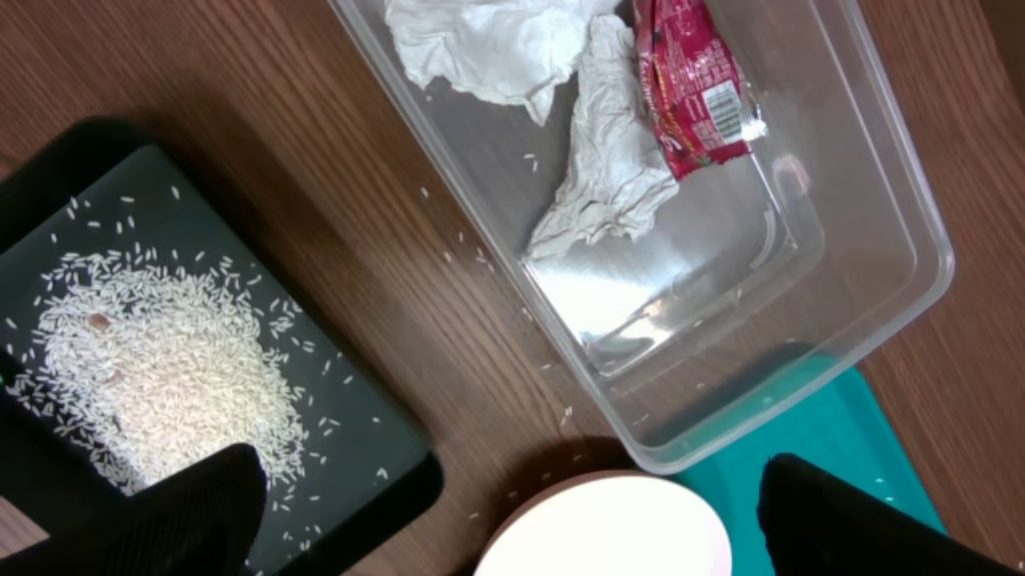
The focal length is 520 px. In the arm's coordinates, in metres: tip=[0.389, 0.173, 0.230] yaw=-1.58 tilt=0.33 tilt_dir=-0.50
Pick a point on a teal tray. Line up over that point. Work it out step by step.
Teal tray: at (835, 431)
Spot straight below the gripper: (453, 279)
Gap right in the image ≈ 0.278 m
Gap up in the image ≈ -0.115 m
Image right, in the arm's axes = (cos(yaw), sin(yaw)) = (cos(-1.58), sin(-1.58)) = (-0.009, -1.000)
Image up, in the arm's axes = (-sin(yaw), cos(yaw)) = (1.000, -0.009)
Move = gap right × image right + gap up × image up = 0.278 × (-0.009, -1.000) + (-0.115) × (1.000, -0.009) = (-0.118, -0.277) m
Target = tip + move = (0.389, 0.173) + (-0.118, -0.277) = (0.271, -0.104) m
Distance to move = √((-0.118)² + (-0.277)²) = 0.301 m
Lined up already (within 0.02 m)? 0.301 ≥ 0.02, so no
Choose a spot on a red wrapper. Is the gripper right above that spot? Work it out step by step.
Red wrapper: at (692, 79)
Spot straight below the gripper: (453, 279)
Gap right in the image ≈ 0.127 m
Gap up in the image ≈ 0.115 m
Image right, in the arm's axes = (cos(yaw), sin(yaw)) = (cos(-1.58), sin(-1.58)) = (-0.009, -1.000)
Image up, in the arm's axes = (-sin(yaw), cos(yaw)) = (1.000, -0.009)
Move = gap right × image right + gap up × image up = 0.127 × (-0.009, -1.000) + 0.115 × (1.000, -0.009) = (0.114, -0.128) m
Target = tip + move = (0.389, 0.173) + (0.114, -0.128) = (0.503, 0.045) m
Distance to move = √(0.114² + (-0.128)²) = 0.171 m
Lined up (within 0.02 m)? 0.171 ≥ 0.02, so no
